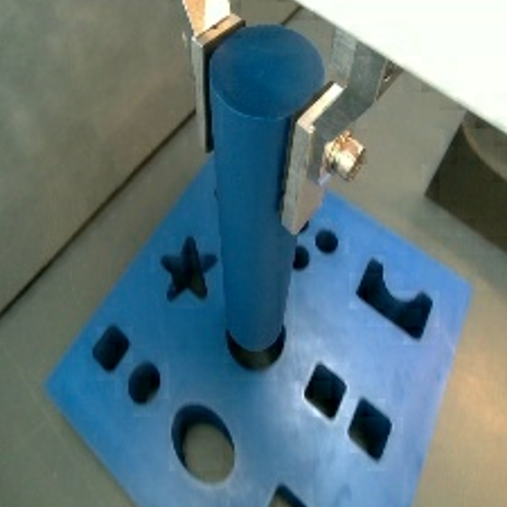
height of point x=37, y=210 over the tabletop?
3.3 cm
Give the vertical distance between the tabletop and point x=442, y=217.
0.0 cm
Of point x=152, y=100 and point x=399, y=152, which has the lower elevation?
point x=399, y=152
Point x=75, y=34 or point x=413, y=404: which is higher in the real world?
point x=75, y=34
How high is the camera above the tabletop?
29.0 cm
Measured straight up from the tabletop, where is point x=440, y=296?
4.9 cm
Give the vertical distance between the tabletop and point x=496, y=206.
3.3 cm
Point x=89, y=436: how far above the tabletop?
4.9 cm
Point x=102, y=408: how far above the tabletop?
4.9 cm
